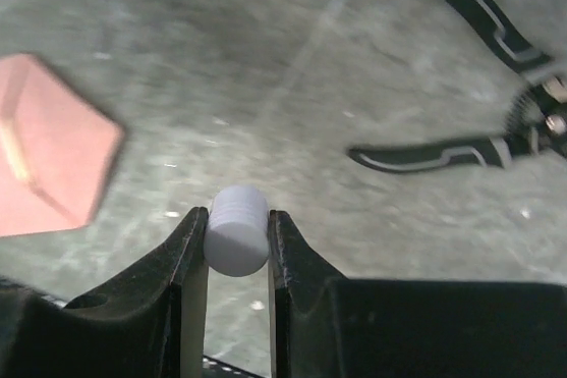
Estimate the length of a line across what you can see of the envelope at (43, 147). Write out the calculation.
Real size ≈ 16.3 cm
Edge pixels: (13, 56), (71, 228)
Size in the image = √((71 - 13)² + (228 - 56)²) = 182 px
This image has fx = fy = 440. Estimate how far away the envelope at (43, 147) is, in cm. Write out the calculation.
Distance from the camera = focal length × real size / size in the image = 440 × 16.3 / 182 = 39.4 cm
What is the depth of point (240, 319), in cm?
39.0
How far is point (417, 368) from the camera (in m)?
0.030
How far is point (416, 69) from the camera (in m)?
0.289
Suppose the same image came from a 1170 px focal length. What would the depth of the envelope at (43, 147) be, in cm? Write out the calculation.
Distance from the camera = focal length × real size / size in the image = 1170 × 16.3 / 182 = 104.8 cm
